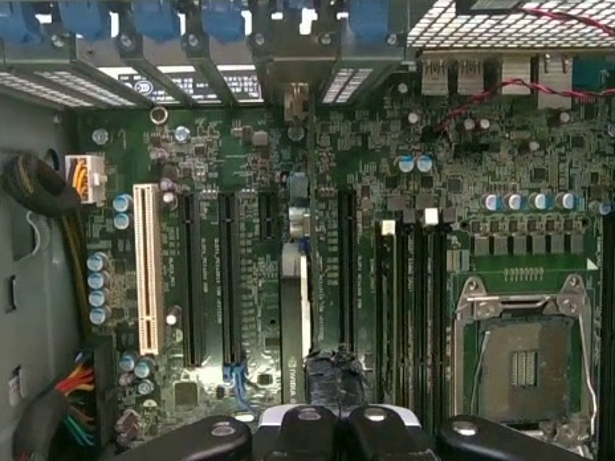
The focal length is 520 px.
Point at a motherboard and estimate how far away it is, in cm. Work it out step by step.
Location: (265, 244)
Opposite edges: (89, 255), (604, 258)
Size in the image = √((604 − 89)² + (258 − 255)²) = 515 px
Real size ≈ 27.2 cm
Depth = focal length × real size / size in the image = 520 × 27.2 / 515 = 27.5 cm
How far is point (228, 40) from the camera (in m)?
0.156
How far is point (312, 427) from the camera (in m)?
0.104
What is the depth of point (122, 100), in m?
0.239
